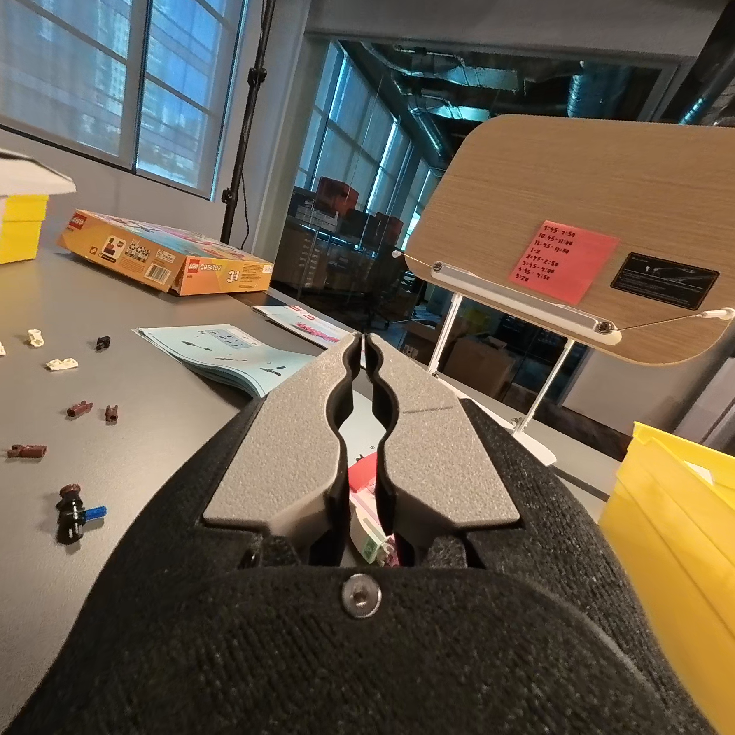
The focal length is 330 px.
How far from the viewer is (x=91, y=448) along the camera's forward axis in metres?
0.194

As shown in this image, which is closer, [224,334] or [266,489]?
[266,489]

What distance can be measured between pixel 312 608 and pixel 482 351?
2.909m

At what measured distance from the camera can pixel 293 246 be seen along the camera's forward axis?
12.605 feet

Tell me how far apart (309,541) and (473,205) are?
456 mm

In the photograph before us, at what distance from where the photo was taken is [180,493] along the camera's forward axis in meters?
0.069

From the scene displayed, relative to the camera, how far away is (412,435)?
84 millimetres

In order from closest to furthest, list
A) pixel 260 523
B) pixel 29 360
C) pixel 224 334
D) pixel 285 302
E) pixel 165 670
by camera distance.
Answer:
1. pixel 165 670
2. pixel 260 523
3. pixel 29 360
4. pixel 224 334
5. pixel 285 302

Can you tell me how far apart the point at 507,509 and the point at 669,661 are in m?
0.242

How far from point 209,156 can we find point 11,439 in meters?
3.830

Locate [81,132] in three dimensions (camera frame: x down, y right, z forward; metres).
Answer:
(-1.663, -2.036, 2.331)

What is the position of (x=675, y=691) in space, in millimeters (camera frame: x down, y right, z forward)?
(43, 41, 45)

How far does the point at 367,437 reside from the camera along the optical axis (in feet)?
1.001

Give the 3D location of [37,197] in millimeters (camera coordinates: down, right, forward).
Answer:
(-201, -391, 387)

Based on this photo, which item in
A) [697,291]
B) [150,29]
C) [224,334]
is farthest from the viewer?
[150,29]

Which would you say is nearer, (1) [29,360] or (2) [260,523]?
(2) [260,523]

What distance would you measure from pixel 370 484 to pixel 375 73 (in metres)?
5.365

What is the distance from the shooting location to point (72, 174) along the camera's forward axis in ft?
7.653

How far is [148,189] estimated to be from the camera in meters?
2.765

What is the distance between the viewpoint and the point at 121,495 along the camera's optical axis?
174 millimetres

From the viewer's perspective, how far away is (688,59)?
1.924 meters

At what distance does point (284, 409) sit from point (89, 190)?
339.4 cm
